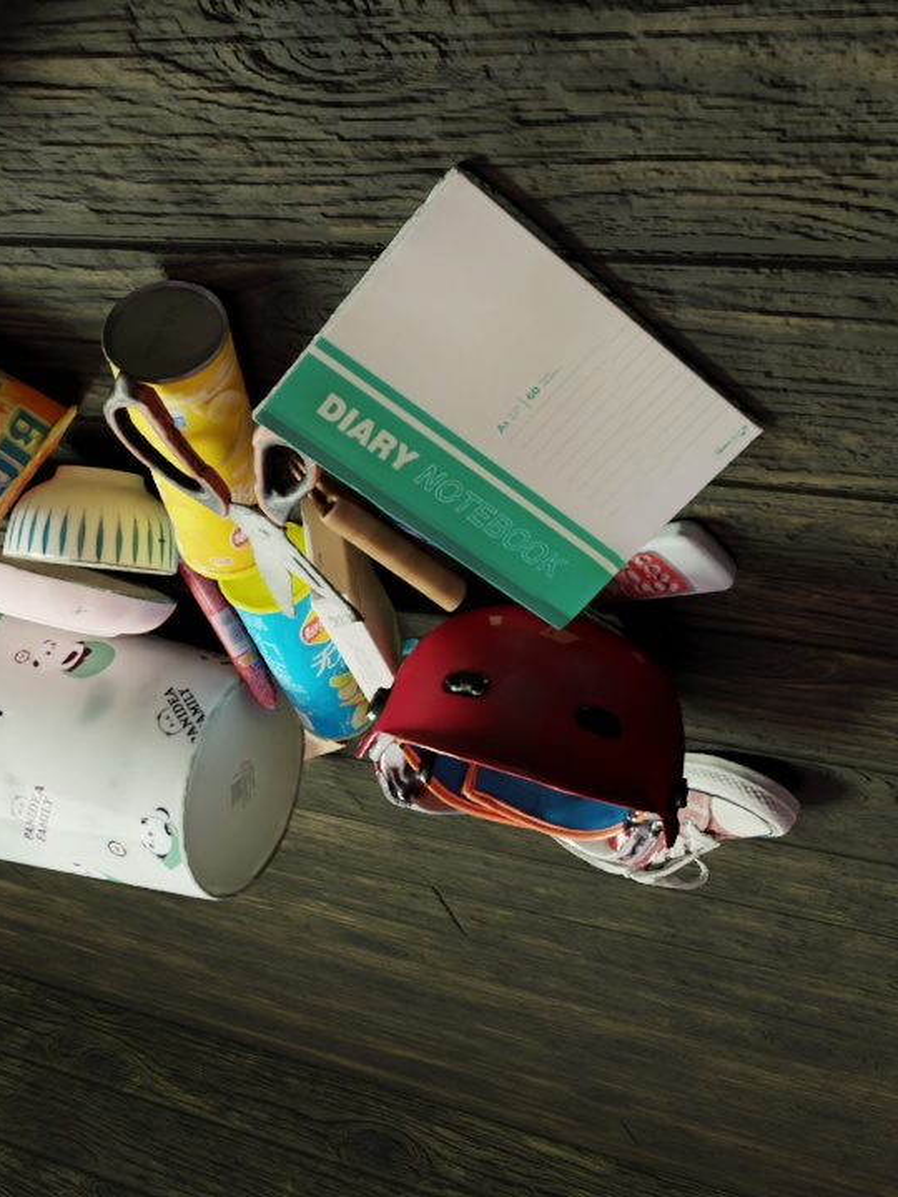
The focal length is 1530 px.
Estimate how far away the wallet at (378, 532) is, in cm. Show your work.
Opposite edges: (311, 488), (463, 604)
Physical span ≈ 11.4 cm
Span in the image = √((463 − 311)² + (604 − 488)²) = 191 px
Depth = focal length × physical span ÷ span in the image = 1530 × 11.4 ÷ 191 = 91.3 cm
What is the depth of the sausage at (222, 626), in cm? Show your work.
Opposite edges: (184, 563), (271, 708)
Physical span ≈ 12.5 cm
Span in the image = √((271 − 184)² + (708 − 563)²) = 169 px
Depth = focal length × physical span ÷ span in the image = 1530 × 12.5 ÷ 169 = 113.2 cm
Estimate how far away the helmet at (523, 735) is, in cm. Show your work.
Opposite edges: (376, 714), (687, 796)
Physical span ≈ 20.5 cm
Span in the image = √((687 − 376)² + (796 − 714)²) = 322 px
Depth = focal length × physical span ÷ span in the image = 1530 × 20.5 ÷ 322 = 97.4 cm
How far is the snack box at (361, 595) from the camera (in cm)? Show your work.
Opposite edges: (303, 501), (392, 681)
Physical span ≈ 13.3 cm
Span in the image = √((392 − 303)² + (681 − 501)²) = 201 px
Depth = focal length × physical span ÷ span in the image = 1530 × 13.3 ÷ 201 = 101.2 cm
